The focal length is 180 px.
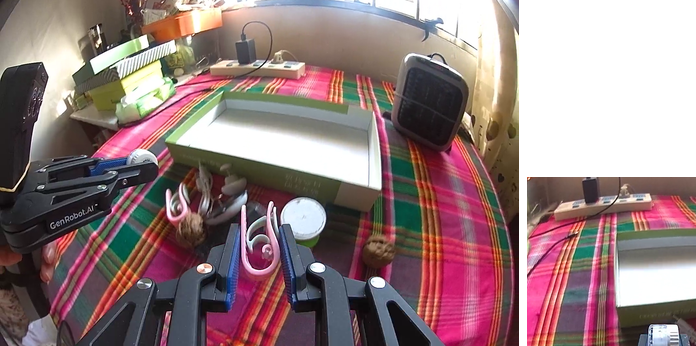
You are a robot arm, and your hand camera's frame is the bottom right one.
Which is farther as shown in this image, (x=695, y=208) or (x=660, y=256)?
(x=695, y=208)

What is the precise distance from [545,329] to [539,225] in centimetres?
35.0

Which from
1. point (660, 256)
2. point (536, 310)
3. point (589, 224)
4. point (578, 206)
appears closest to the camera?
point (536, 310)

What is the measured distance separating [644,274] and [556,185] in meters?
0.528

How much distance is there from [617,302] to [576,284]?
0.102 meters

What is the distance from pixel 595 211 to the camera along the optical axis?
0.450 m

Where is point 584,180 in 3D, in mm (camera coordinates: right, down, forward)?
(-78, -204, 428)

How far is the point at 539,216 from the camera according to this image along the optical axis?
0.536 m

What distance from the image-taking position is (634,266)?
26.0 cm

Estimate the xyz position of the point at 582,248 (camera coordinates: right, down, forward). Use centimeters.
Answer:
(-5.3, -2.4, 32.6)

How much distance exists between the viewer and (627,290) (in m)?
0.224

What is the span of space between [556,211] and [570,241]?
15.8cm

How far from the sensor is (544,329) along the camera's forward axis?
19.9 cm

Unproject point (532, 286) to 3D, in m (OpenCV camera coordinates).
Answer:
(-0.125, 0.033, 0.265)

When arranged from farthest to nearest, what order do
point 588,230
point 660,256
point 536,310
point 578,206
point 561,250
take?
point 578,206
point 588,230
point 561,250
point 660,256
point 536,310

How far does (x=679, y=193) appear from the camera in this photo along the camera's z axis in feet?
1.927

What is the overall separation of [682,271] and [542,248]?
0.269m

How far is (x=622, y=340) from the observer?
17.1cm

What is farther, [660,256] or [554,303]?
[660,256]

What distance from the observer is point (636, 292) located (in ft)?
0.720

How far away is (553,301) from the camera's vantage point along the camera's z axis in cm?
23.3

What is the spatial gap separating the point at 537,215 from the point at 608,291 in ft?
1.429
